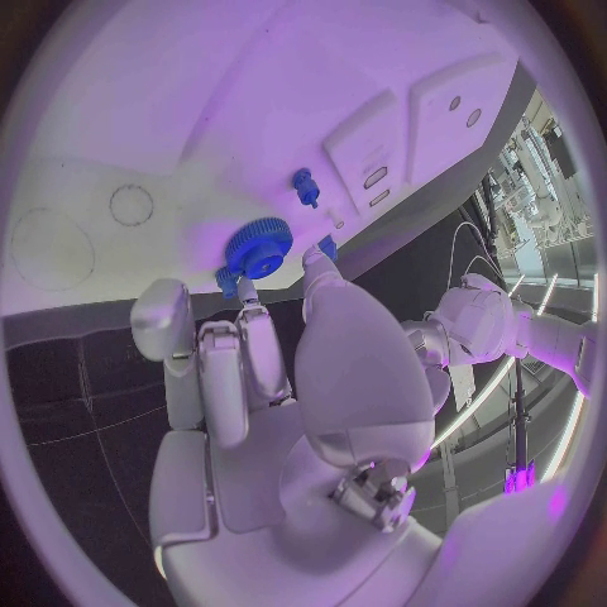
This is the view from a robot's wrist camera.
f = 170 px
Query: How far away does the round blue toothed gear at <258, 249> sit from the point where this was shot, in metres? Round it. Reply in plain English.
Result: From the viewpoint of this photo, the round blue toothed gear at <258, 249> is 0.13 m away.
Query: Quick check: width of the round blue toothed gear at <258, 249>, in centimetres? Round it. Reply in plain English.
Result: The real-world width of the round blue toothed gear at <258, 249> is close to 6 cm.
